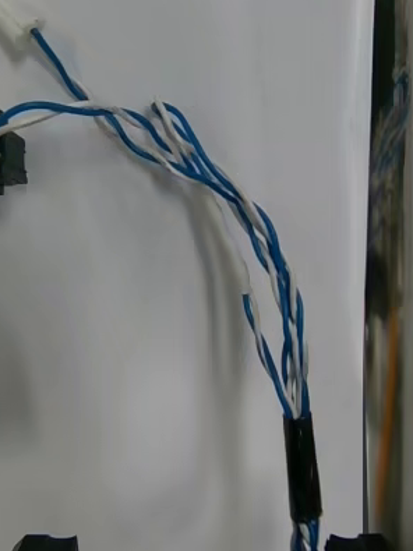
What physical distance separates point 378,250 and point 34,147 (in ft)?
0.251

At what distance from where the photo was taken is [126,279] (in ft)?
0.376

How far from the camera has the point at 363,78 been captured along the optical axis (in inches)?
4.46

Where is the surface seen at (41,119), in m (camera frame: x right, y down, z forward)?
(-0.030, -0.029, 0.102)

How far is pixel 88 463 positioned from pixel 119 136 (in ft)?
0.242

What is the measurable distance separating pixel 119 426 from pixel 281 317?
44 millimetres

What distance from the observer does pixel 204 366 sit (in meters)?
0.125

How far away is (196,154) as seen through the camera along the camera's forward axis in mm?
110

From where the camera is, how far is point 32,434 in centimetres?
12.1

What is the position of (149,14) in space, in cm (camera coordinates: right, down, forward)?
(-1.0, -4.7, 10.0)

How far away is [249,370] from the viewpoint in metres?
0.128

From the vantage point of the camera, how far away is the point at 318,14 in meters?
0.107

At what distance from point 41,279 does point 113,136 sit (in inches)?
1.26

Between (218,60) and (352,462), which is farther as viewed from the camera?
(352,462)

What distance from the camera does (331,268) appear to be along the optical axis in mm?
125

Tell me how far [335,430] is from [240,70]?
0.088m

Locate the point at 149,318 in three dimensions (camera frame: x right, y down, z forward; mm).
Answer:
(-12, 9, 118)

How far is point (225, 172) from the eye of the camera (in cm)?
11.2

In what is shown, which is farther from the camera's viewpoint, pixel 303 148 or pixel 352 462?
pixel 352 462
